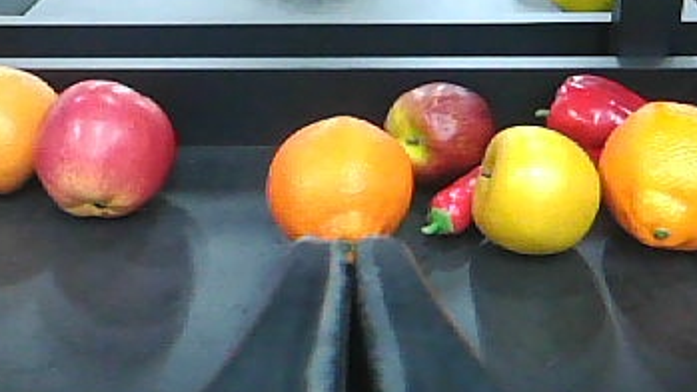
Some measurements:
**The dark red apple near x=104, y=145 — depth, in inches?**
approximately 26.1 inches

**gripper aperture needed for the dark red apple near x=104, y=145, in inches?**
approximately 3.6 inches

